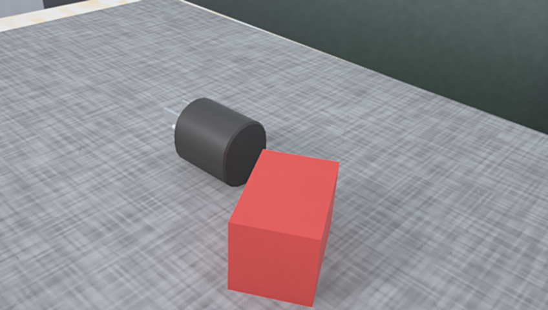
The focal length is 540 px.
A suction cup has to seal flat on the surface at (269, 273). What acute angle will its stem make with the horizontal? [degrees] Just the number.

0

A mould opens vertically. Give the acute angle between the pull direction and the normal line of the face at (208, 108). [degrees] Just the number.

6

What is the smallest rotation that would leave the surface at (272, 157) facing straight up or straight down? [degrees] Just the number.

0

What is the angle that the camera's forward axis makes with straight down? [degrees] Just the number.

58

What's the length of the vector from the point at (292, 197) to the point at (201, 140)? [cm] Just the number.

7

